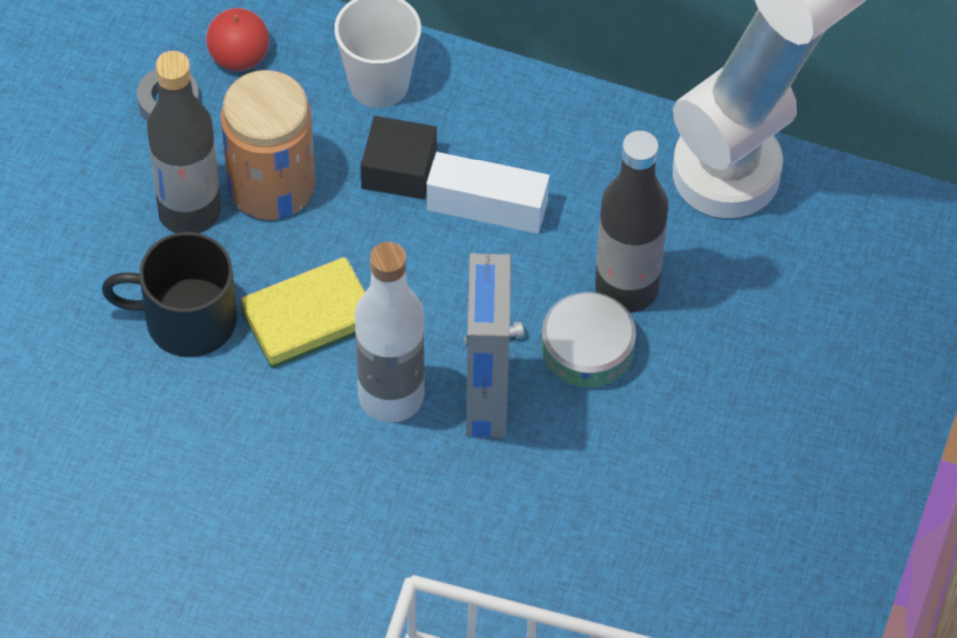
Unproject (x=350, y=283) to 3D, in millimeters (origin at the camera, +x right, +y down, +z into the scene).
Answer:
(-118, -32, 3025)

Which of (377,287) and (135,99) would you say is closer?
(377,287)

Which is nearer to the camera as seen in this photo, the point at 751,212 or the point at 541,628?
the point at 541,628

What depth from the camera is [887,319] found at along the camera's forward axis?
9.973 ft

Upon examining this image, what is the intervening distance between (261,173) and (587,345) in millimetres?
338

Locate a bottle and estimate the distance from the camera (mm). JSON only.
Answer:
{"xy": [389, 340], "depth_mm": 2857}

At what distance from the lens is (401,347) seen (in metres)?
2.87

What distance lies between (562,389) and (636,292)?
11.2cm

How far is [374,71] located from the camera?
3.09m

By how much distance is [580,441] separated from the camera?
2.97 metres

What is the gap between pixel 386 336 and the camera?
2.85 meters

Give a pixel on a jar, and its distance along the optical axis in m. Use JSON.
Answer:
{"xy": [268, 145], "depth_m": 2.982}

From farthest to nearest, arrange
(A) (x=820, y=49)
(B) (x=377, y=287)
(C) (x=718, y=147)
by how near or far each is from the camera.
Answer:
1. (A) (x=820, y=49)
2. (C) (x=718, y=147)
3. (B) (x=377, y=287)

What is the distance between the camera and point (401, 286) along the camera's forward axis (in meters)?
2.82

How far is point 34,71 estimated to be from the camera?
317.4cm

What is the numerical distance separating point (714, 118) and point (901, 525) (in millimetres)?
403

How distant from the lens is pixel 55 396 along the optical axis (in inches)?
117.60

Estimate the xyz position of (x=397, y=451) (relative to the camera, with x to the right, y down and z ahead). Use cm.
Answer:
(-7.3, 11.9, 296.2)

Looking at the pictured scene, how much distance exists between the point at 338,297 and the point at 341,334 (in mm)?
34
